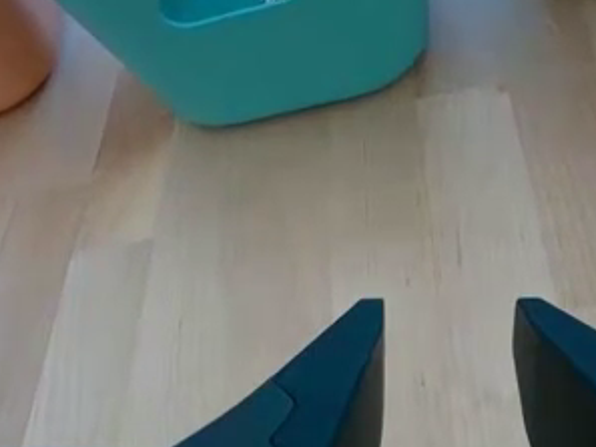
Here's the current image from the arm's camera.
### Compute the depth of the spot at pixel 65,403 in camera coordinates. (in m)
0.31 m

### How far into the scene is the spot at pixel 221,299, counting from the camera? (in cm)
31 cm

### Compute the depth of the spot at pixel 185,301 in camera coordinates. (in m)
0.32 m

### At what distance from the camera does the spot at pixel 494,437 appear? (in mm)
235 mm

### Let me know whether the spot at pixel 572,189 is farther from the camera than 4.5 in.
yes

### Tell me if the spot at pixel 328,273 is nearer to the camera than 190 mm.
no

